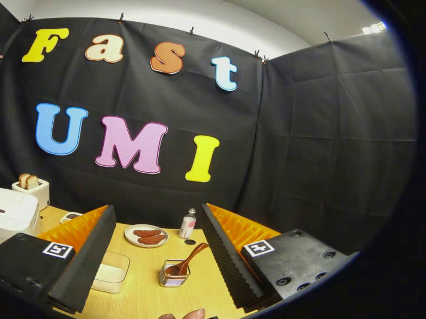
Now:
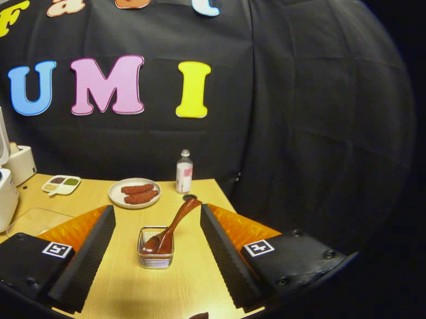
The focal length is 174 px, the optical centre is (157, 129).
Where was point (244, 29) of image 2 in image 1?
[253, 103]
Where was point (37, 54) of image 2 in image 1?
[70, 97]
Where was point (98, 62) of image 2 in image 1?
[127, 123]
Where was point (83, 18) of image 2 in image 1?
[120, 73]
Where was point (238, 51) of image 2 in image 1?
[244, 125]
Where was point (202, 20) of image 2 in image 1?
[221, 95]
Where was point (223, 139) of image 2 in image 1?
[219, 200]
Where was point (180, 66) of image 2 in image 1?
[196, 138]
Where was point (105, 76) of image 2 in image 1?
[132, 138]
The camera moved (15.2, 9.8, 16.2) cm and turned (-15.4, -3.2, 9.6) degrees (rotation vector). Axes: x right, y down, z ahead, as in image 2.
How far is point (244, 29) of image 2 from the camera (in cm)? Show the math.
In image 1: (253, 103)
Lens distortion: too large to triangulate
Estimated depth ≈ 83.9 cm
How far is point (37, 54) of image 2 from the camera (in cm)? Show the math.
In image 1: (70, 97)
Lens distortion: too large to triangulate
Estimated depth ≈ 69.2 cm
